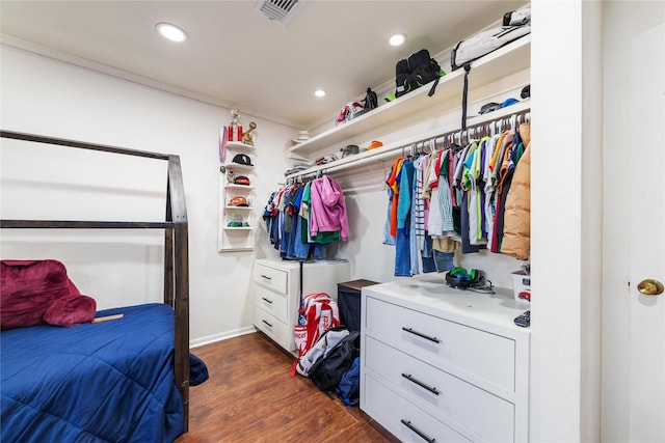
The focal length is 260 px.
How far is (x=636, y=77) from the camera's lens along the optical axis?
93cm

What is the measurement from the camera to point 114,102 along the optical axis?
6.58 ft

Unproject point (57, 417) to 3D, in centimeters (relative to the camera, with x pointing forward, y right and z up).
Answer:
(87, -92, -66)

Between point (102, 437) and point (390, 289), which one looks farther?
point (390, 289)

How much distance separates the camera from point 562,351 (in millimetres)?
784

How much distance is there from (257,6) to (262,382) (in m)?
2.31

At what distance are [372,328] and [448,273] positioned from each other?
0.55 metres

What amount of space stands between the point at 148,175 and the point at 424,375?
7.83 feet

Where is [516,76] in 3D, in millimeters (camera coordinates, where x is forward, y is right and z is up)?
(1428, 1014, 799)

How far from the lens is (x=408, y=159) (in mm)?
1563

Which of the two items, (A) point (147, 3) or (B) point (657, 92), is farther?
(A) point (147, 3)

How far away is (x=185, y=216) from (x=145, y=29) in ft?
4.25

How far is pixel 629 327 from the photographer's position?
3.04ft

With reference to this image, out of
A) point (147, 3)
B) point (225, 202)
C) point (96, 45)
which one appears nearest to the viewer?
point (147, 3)

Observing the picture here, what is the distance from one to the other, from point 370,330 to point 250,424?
824mm

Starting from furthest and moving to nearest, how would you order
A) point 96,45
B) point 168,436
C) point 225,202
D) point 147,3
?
point 225,202 > point 96,45 > point 147,3 > point 168,436

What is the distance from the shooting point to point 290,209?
237cm

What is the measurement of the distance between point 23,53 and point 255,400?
8.94 ft

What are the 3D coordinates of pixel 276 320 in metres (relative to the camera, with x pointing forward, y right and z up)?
(2.22, -0.48, -0.84)

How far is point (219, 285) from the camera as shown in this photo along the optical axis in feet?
8.11

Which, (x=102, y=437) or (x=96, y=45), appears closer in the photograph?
(x=102, y=437)

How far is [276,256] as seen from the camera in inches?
111

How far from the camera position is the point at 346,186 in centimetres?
249
